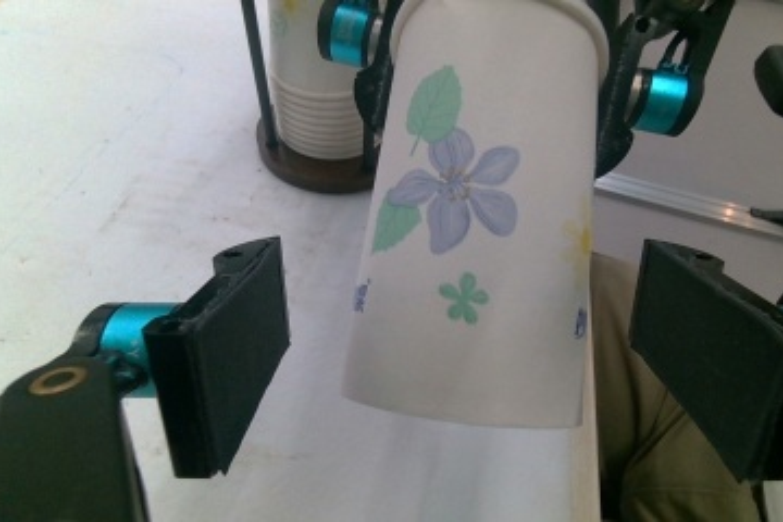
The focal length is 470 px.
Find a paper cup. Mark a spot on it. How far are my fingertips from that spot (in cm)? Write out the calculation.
Where the fingertips would meet: pixel (458, 292), depth ≈ 11.4 cm
Paper cup: pixel (470, 331), depth ≈ 8.5 cm
Ahead = object depth - fingertip depth = 8.5 - 11.4 = -2.9 cm
Right of the fingertips ≈ 0.0 cm
Down from the fingertips ≈ 0.5 cm
Straight-line distance = sqrt(ahead^2 + right^2 + down^2) = sqrt((-2.9)^2 + 0.0^2 + 0.5^2) = 2.9 cm
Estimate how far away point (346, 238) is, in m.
0.27
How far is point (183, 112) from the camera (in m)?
0.34
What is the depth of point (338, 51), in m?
0.13
